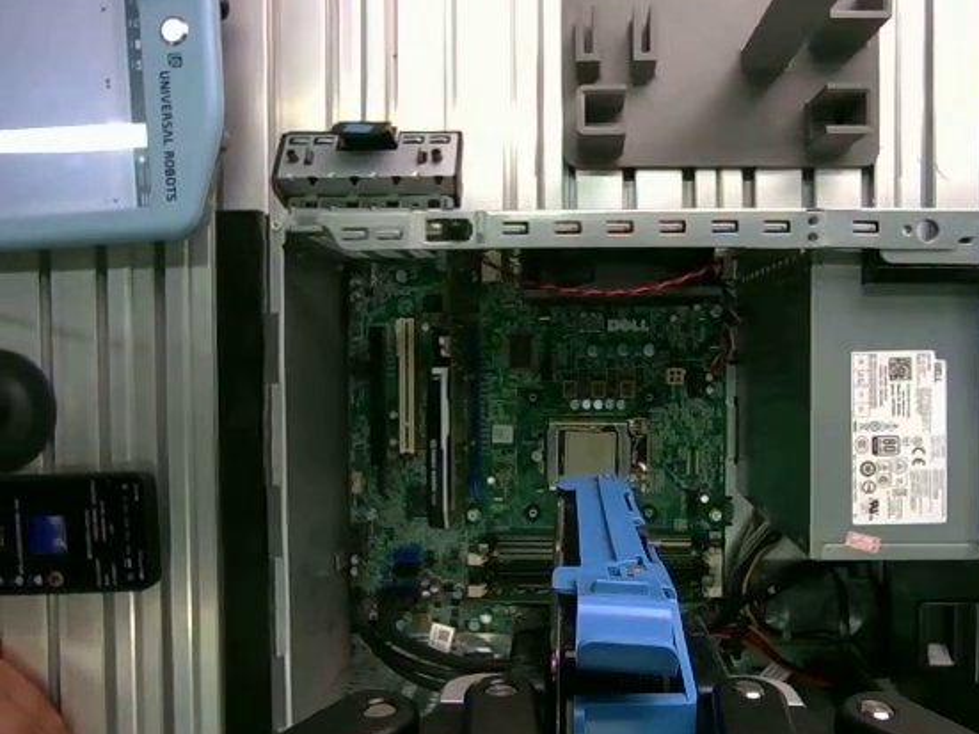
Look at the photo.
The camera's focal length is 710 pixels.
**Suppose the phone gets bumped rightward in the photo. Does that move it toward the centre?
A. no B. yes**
B

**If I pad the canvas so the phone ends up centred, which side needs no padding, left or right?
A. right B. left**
A

